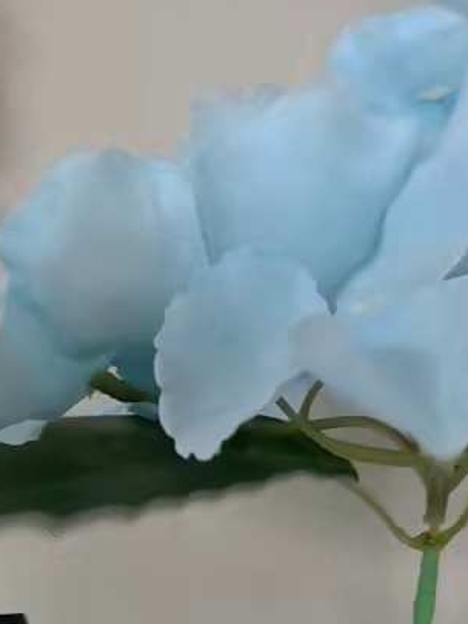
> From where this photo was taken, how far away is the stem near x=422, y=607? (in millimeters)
176 millimeters
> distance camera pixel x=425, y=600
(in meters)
0.176 meters
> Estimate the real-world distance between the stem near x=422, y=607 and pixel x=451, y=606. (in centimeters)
0.9 centimeters
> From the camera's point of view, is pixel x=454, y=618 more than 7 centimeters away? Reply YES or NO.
YES
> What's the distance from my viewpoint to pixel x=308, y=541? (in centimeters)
18.9 centimeters
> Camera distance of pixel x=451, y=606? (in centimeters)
17.2 centimeters
